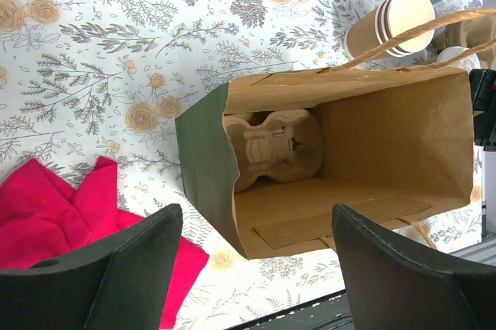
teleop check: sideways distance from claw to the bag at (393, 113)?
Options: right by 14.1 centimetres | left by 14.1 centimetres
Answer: right by 14.1 centimetres
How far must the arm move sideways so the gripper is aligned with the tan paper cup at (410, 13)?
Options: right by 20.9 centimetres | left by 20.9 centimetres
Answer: right by 20.9 centimetres
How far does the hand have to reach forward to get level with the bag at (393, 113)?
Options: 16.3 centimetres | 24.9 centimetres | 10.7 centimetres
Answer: 16.3 centimetres
